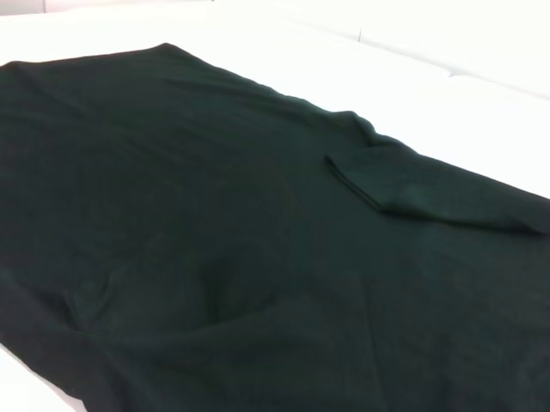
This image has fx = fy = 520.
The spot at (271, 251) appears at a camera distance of 38.3cm.
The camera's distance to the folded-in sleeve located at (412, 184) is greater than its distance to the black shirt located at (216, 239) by 11.5cm.
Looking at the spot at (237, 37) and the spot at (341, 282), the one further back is the spot at (237, 37).
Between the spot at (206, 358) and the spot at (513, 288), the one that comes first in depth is the spot at (206, 358).
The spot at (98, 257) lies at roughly 35.2cm from the camera.
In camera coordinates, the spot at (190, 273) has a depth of 34.8cm.
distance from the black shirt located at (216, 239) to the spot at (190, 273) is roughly 4.5cm
